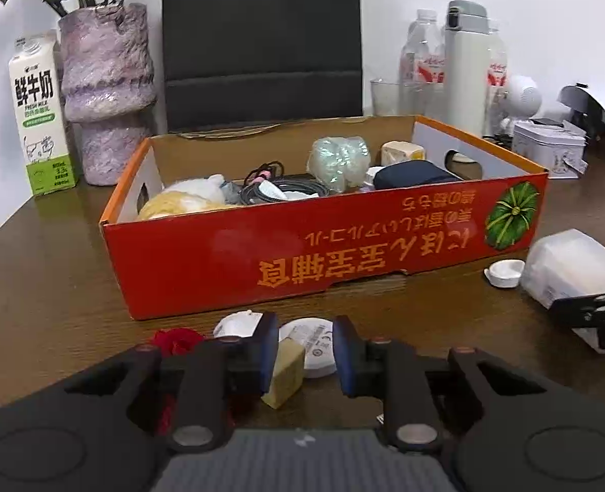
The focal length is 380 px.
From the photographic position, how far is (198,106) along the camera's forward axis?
0.443 m

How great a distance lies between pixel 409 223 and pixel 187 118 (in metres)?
0.331

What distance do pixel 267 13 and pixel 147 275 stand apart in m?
0.361

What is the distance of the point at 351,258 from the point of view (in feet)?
0.800

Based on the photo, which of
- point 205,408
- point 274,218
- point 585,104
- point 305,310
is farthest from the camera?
point 585,104

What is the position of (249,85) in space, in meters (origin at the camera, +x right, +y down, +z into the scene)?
(-0.066, -0.198, 0.443)

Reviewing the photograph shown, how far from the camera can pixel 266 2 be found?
0.400m

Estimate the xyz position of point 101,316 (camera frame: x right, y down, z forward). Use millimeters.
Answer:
(-137, 50, 234)

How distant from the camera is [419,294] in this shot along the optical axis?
0.249m

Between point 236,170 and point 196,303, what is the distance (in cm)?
22.4

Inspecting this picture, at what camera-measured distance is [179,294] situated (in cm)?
22.6

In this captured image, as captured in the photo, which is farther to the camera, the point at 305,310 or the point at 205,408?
the point at 305,310

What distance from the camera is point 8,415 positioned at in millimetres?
53

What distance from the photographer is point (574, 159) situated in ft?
1.448

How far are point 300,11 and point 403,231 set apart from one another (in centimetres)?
33.1

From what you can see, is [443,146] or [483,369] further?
[443,146]

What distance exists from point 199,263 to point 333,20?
0.364 metres

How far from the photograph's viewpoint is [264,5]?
401 millimetres

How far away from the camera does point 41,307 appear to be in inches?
9.48

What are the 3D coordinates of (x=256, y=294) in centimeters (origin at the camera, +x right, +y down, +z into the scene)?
(-2.9, 3.1, 24.0)

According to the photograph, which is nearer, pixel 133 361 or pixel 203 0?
pixel 133 361

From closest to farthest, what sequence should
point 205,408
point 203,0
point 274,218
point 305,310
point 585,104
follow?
point 205,408 < point 274,218 < point 305,310 < point 203,0 < point 585,104

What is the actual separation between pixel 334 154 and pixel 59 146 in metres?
0.377
